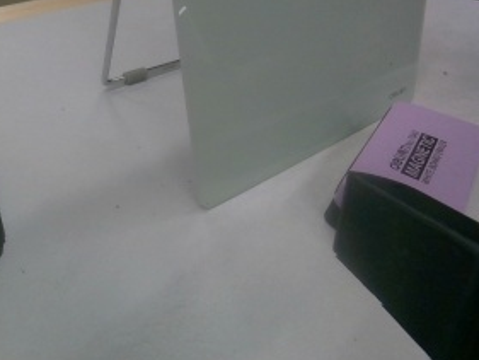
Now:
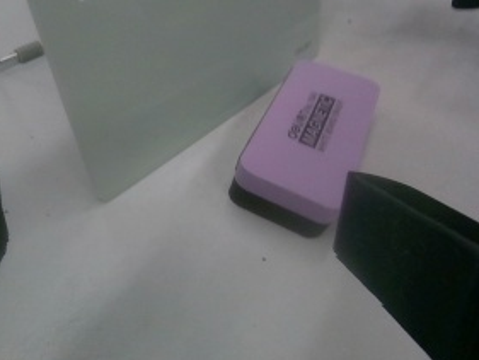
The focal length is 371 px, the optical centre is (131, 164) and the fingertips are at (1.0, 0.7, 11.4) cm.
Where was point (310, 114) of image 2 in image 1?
[411, 149]
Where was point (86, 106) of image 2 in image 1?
[206, 117]
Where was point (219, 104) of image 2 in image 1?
[315, 135]
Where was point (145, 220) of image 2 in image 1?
[243, 230]
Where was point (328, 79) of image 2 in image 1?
[429, 120]
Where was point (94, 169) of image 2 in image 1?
[203, 176]
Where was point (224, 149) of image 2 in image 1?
[319, 175]
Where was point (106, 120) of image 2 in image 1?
[220, 132]
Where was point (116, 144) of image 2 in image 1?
[224, 156]
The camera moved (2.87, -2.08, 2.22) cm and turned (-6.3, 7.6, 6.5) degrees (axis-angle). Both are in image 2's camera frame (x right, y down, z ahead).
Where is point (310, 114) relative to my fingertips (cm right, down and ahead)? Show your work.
Same point in image 1: (411, 149)
Lens distortion: small
Without the rotation = (411, 149) rotated by (6.3, -7.6, -6.5) degrees = (338, 84)
Shift in y = 84 - 114 = -30 px
Pixels from centre = 84 - 164 = -80 px
Depth = (focal length * move down - pixels from centre * move ahead) / shift = (371 * (-2.08) - (-80) * 2.22) / (-30) = (-771.68 - (-177.6)) / (-30) = -594.08 / (-30) = 19.8 cm
Right of the camera = (x - centre x) * depth / focal length = (310 - 131) * 19.8 / 371 = 9.6 cm
Down from the camera = (y - centre y) * depth / focal length = (114 - 164) * 19.8 / 371 = -2.7 cm
Offset = (right, down, depth) - fingertips = (9.6, -2.7, 19.8) - (1.0, 0.7, 11.4) = (8.6, -3.4, 8.4) cm
Would closing now pinch that exact spot? no
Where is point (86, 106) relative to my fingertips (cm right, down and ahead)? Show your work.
Same point in image 1: (206, 117)
Lens distortion: small
Without the rotation = (206, 117) rotated by (6.3, -7.6, -6.5) degrees = (149, 70)
Shift in x = 149 - 86 = 63 px
Pixels from centre = 149 - 131 = 18 px
Depth = (focal length * move right - pixels from centre * move ahead) / shift = (371 * 2.87 - 18 * 2.22) / 63 = (1064.77 - 39.96) / 63 = 1024.81 / 63 = 16.3 cm
Right of the camera = (x - centre x) * depth / focal length = (86 - 131) * 16.3 / 371 = -2.0 cm
Down from the camera = (y - centre y) * depth / focal length = (106 - 164) * 16.3 / 371 = -2.5 cm
Offset = (right, down, depth) - fingertips = (-2.0, -2.5, 16.3) - (1.0, 0.7, 11.4) = (-3.0, -3.2, 4.9) cm
Would closing now pinch that exact spot? no
